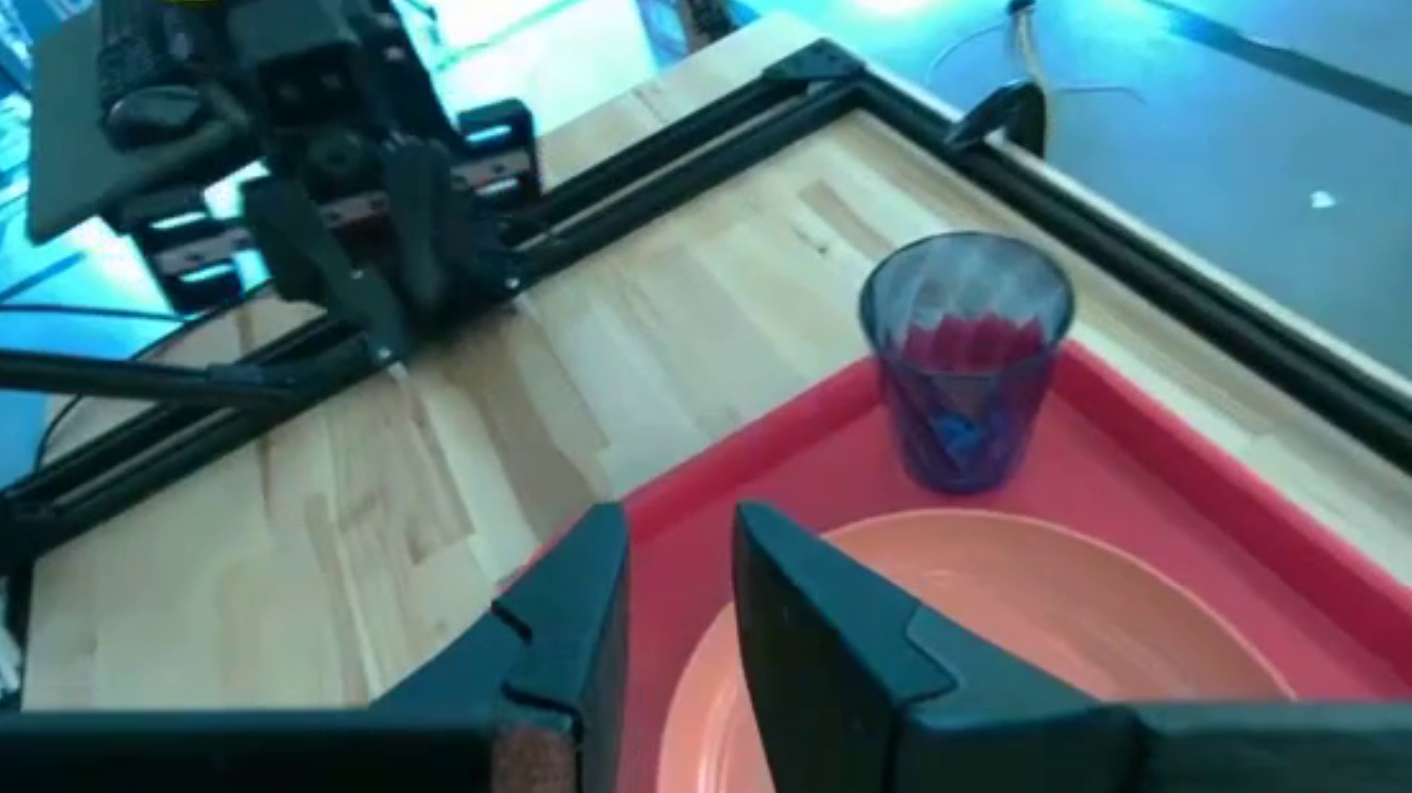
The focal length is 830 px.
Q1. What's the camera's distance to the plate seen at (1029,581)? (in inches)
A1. 15.1 inches

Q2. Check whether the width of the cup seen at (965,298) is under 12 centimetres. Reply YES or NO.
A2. YES

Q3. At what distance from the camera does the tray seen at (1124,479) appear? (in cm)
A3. 41.5 centimetres

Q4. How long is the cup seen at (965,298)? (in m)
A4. 0.124 metres

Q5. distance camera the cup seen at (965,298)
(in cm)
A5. 40.5 centimetres

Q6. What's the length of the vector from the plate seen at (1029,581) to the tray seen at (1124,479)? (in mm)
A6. 83 millimetres

